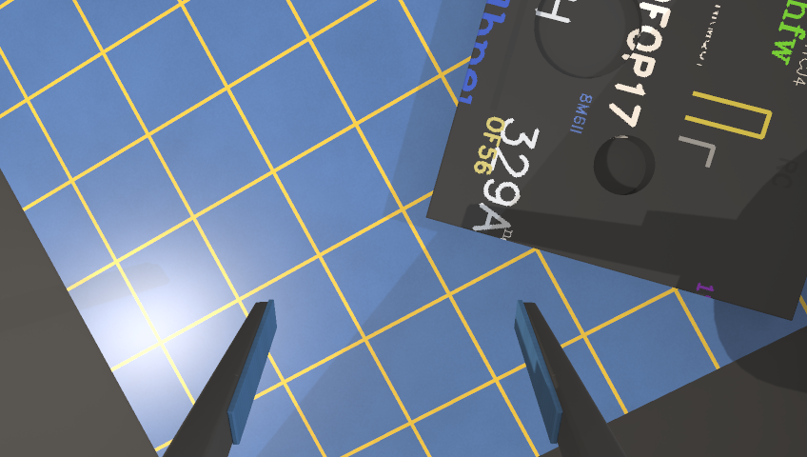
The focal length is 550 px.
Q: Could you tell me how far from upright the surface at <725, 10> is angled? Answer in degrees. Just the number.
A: 90
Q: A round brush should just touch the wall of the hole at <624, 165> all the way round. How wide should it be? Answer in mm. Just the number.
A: 22
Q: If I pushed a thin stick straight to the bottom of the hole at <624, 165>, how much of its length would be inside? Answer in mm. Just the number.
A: 9
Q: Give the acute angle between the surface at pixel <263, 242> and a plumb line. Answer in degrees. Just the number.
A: 90
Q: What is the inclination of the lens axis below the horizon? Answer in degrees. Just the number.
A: 84
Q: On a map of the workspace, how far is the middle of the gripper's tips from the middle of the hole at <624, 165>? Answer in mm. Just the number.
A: 86
